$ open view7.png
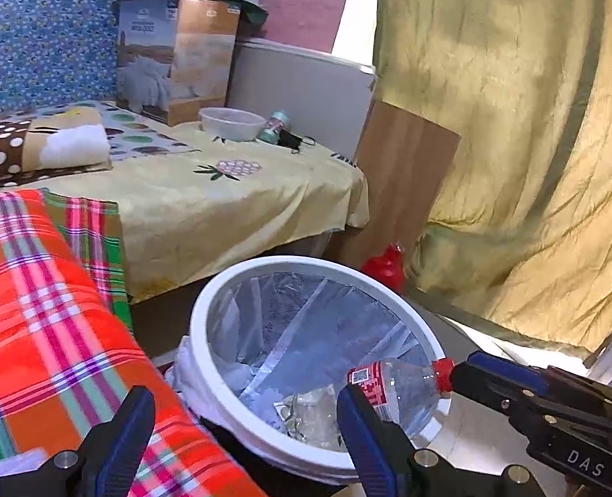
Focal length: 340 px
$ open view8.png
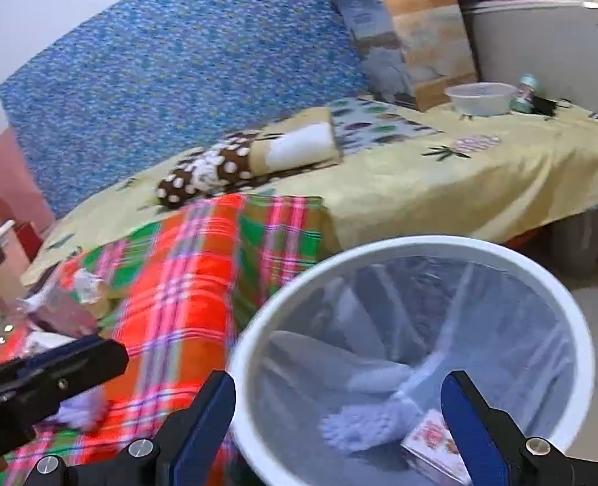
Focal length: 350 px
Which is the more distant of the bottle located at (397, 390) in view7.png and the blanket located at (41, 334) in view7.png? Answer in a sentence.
The bottle sits farther back.
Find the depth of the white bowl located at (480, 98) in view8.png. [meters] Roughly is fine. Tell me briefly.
Close to 0.87 m.
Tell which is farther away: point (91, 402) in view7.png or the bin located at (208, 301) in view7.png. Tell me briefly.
Looks like the bin located at (208, 301) in view7.png.
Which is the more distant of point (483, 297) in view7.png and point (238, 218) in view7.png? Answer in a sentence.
Point (483, 297) in view7.png lies farther out.
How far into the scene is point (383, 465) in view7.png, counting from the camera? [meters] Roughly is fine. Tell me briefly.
Around 0.07 m.
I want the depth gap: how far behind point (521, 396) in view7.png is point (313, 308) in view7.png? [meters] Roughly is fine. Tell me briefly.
About 0.26 m further away.
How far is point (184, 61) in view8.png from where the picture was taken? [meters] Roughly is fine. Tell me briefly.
Somewhere near 1.29 m.
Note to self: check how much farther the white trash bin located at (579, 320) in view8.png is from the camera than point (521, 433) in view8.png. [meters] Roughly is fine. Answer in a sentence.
I'd say 0.10 m.
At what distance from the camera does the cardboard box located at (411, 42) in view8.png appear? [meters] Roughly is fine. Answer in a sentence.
I'd estimate 0.98 m.
